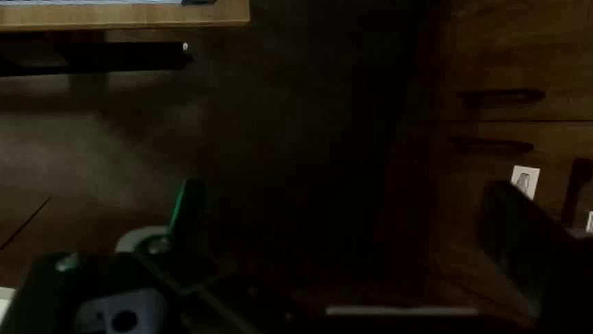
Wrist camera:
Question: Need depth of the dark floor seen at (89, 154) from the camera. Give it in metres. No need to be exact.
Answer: 1.36m

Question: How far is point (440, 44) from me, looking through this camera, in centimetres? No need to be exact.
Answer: 149cm

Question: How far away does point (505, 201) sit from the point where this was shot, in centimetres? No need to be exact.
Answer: 15cm

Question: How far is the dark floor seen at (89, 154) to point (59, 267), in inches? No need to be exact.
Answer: 54in

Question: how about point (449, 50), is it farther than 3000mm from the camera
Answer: Nope

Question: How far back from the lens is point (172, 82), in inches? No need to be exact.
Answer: 56in

